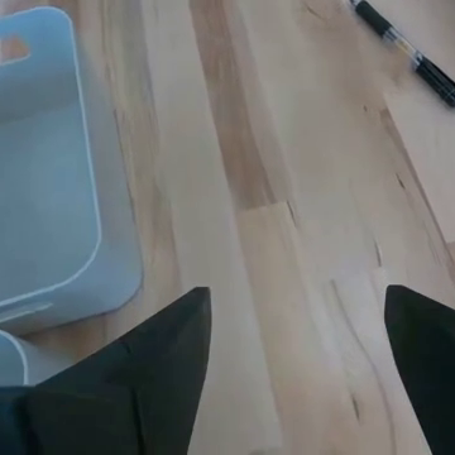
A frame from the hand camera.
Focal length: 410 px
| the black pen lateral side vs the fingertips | right |
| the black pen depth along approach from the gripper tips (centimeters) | 23.0 |
